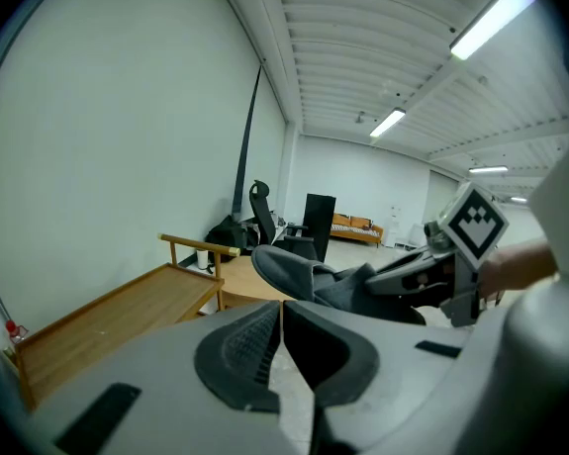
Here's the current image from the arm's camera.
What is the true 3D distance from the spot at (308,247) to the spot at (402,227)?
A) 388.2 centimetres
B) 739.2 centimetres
A
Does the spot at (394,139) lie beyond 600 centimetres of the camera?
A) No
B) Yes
A
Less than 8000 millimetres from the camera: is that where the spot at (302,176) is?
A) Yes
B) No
A
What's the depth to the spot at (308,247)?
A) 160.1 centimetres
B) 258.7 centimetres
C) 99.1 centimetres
A
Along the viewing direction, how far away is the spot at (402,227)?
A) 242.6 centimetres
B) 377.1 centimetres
B
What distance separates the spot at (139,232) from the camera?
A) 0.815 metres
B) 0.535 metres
B
